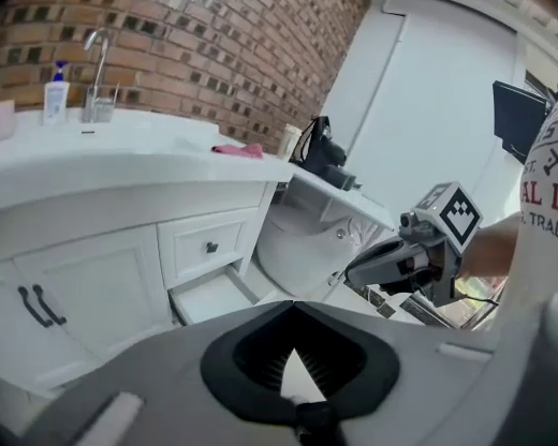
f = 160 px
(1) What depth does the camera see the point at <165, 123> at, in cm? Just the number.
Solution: 51.9
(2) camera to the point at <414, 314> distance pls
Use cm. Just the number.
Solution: 116.6
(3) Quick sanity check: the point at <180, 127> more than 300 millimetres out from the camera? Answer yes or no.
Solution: Yes.
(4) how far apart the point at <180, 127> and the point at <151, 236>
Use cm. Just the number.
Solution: 53.6
